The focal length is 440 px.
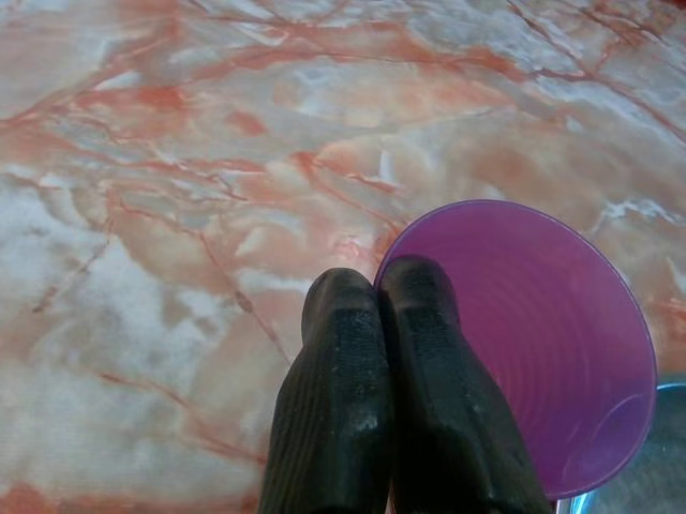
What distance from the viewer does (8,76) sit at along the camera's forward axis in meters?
0.248

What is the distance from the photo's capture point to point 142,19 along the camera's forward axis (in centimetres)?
31.3

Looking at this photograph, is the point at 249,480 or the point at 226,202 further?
the point at 226,202

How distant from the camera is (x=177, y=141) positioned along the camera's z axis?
248 millimetres

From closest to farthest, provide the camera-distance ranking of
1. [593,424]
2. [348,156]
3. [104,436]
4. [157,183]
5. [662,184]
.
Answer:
1. [593,424]
2. [104,436]
3. [157,183]
4. [348,156]
5. [662,184]

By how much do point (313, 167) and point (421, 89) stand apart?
0.141 meters

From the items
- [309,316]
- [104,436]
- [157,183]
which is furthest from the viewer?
[157,183]

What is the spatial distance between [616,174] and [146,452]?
36.6 centimetres

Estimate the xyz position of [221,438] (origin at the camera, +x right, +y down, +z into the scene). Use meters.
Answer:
(-0.046, 0.069, 0.161)

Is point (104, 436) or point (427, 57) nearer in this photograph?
point (104, 436)

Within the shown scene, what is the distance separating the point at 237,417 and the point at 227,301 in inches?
2.04

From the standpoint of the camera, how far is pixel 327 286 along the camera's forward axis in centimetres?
9.1

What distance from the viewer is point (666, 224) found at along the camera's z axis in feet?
1.023

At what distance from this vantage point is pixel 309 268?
0.710 ft

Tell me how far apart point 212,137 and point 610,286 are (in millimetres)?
219

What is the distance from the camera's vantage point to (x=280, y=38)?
1.120 feet

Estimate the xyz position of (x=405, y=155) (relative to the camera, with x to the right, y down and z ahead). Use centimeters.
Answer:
(4.1, -6.6, 28.8)

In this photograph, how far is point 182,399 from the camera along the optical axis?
0.166 meters

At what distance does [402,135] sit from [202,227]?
0.516 feet

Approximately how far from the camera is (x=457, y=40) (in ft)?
1.362

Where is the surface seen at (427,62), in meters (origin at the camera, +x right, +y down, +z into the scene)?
(0.072, -0.167, 0.373)

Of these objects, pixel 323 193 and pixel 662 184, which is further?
pixel 662 184

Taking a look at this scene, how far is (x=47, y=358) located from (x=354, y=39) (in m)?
0.327
